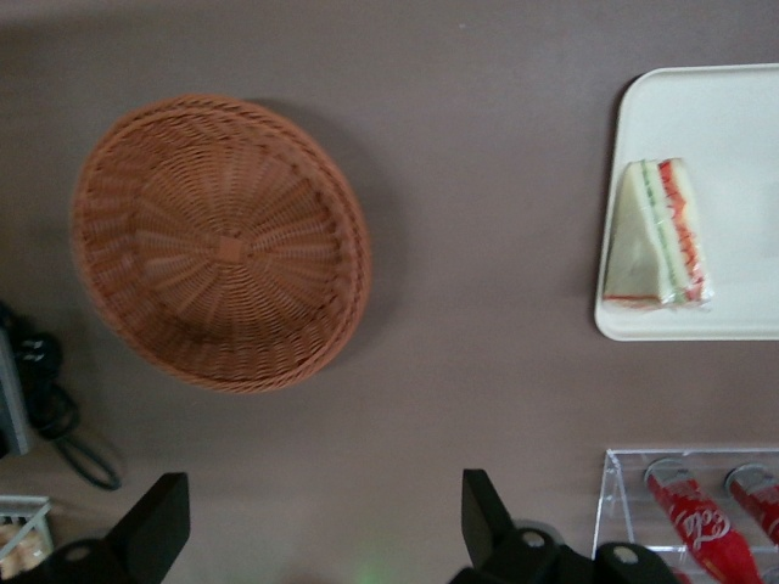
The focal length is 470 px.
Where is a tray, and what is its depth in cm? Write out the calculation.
Location: (712, 116)
Edge pixels: (687, 68), (687, 340)
Size in the image = 340 - 68 = 272 px
Real size ≈ 27.0 cm
Distance = focal length * real size / size in the image = 470 * 27.0 / 272 = 46.7 cm
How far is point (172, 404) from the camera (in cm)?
57.9
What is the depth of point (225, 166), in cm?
45.9
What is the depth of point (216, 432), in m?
0.589
